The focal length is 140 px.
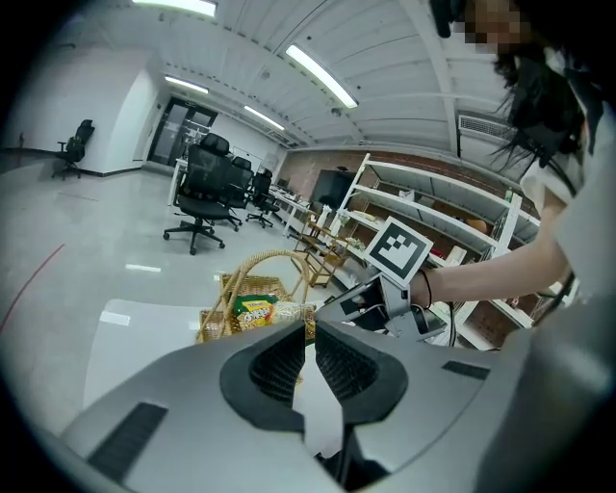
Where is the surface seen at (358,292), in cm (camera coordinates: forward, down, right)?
(18.1, 5.7, 6.4)

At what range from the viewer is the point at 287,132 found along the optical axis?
390.0 cm

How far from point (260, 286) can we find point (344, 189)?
8.192 ft

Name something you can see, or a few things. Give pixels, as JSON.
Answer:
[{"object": "basket", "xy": [222, 309]}]

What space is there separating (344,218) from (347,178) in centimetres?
119.6

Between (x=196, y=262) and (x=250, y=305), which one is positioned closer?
(x=250, y=305)

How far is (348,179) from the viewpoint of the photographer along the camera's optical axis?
2.38 m

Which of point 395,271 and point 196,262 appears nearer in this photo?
point 395,271

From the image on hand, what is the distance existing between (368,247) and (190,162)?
1856 millimetres

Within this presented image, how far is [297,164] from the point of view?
14.643 ft

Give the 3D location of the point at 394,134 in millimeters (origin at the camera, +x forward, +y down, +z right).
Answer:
(2128, -2201, 1614)

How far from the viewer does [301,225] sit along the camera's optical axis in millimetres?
3675

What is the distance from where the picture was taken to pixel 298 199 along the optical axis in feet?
12.21

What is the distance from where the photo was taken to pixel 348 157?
2.98 m

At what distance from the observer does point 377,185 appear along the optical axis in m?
2.32

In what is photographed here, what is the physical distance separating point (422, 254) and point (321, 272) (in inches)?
70.93

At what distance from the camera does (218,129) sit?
138.07 inches

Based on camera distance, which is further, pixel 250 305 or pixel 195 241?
pixel 195 241
